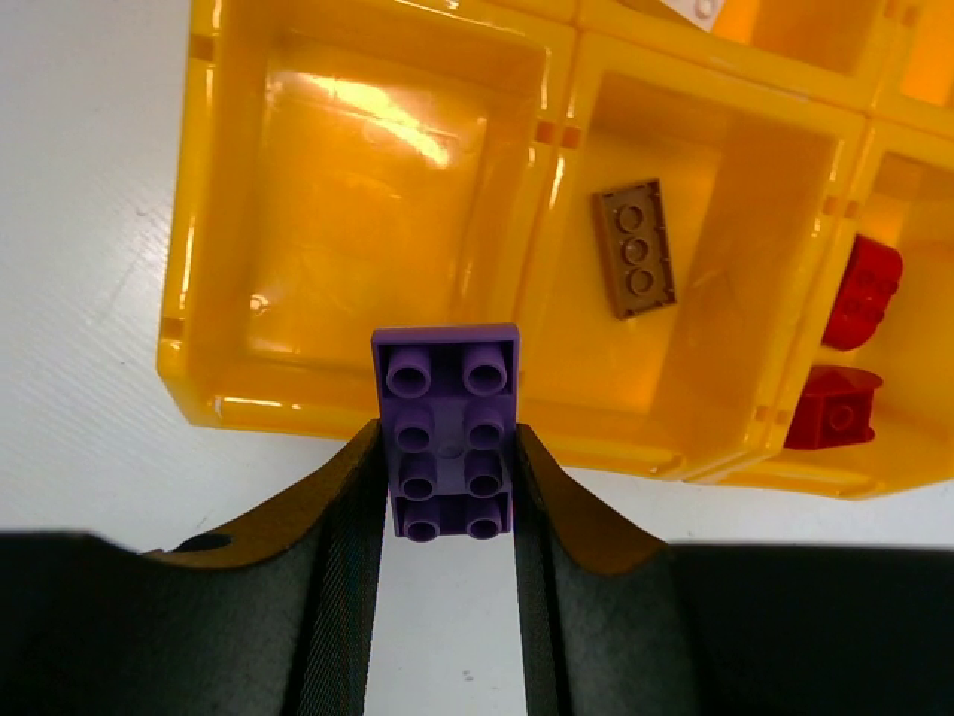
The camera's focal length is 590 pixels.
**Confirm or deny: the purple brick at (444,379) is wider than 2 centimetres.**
yes

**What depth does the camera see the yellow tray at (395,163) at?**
It's roughly 26.4 centimetres from the lens.

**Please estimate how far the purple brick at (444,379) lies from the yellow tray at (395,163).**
16.5 centimetres or so.

